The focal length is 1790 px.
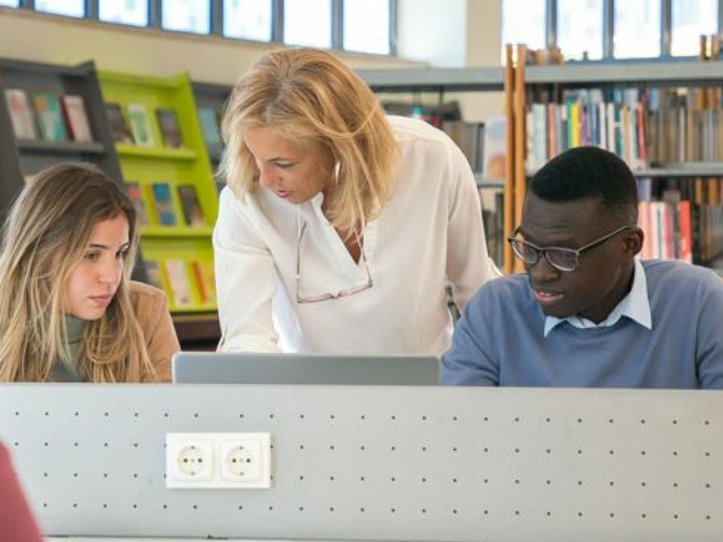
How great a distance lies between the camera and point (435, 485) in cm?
257

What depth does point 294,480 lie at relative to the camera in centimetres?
259

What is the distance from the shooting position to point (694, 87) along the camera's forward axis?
6.95 m

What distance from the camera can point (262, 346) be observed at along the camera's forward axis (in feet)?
11.2

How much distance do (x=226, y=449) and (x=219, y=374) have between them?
22 cm

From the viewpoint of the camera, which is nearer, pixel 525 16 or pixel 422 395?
pixel 422 395

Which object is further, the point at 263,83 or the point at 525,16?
the point at 525,16

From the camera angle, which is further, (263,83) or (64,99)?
(64,99)

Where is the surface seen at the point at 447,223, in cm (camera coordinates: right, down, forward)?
(17, -9, 358)

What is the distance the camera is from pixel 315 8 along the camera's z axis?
38.2 feet

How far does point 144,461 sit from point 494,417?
512 mm

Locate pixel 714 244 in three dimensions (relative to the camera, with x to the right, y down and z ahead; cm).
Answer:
(132, -10, 685)

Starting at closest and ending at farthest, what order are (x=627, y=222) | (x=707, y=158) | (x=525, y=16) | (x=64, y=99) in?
(x=627, y=222) < (x=707, y=158) < (x=64, y=99) < (x=525, y=16)

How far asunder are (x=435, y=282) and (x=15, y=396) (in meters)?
1.17

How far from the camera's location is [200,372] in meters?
2.79

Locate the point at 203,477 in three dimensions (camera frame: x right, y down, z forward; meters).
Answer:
(-0.23, 0.30, 2.60)

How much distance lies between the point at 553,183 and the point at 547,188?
0.04 feet

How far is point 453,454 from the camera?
2565mm

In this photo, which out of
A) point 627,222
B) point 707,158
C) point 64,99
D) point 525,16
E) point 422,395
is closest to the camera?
point 422,395

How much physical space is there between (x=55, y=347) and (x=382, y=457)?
106 cm

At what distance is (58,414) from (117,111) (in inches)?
278

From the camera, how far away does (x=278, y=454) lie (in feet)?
8.51

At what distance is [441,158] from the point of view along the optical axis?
11.7 feet
